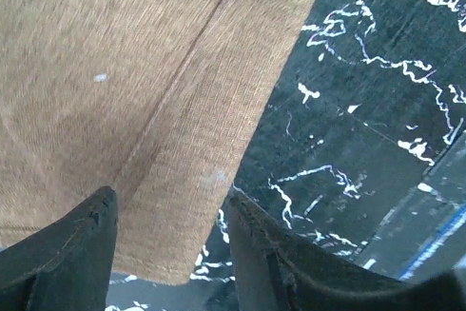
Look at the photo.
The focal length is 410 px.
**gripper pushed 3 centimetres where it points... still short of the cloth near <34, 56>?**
Yes.

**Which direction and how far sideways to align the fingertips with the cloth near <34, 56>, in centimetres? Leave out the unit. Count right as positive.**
-5

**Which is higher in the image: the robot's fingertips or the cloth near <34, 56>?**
The cloth near <34, 56>.

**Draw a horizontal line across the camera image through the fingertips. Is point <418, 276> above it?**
No.

